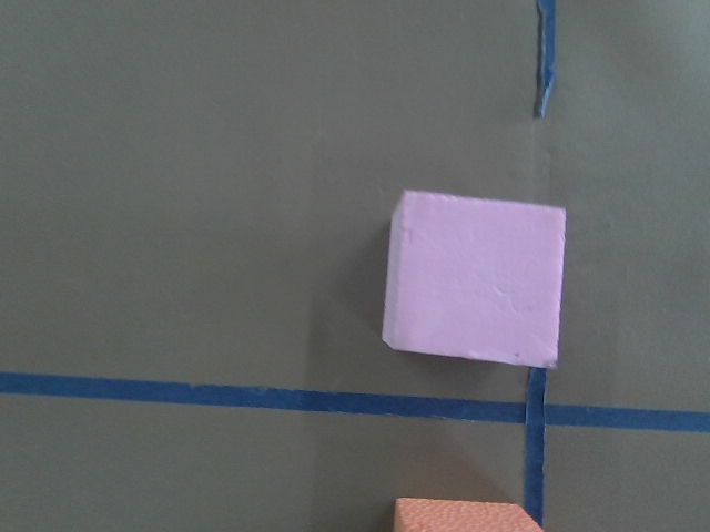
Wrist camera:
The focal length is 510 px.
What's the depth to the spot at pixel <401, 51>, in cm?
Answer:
23.4 centimetres.
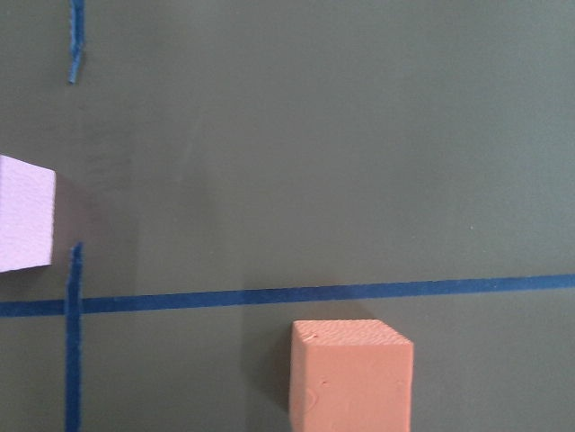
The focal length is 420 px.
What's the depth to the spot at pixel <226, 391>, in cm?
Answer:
27.5 centimetres.
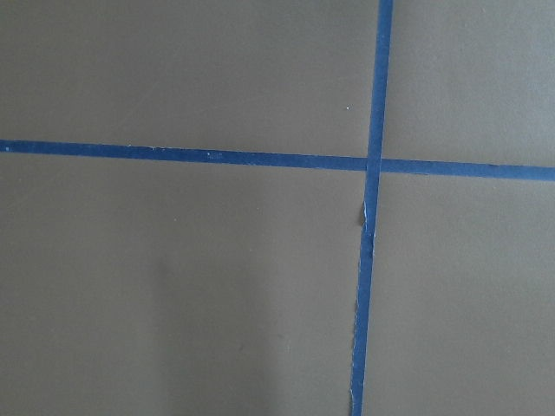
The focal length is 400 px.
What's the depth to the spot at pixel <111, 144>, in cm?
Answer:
30.8 centimetres.
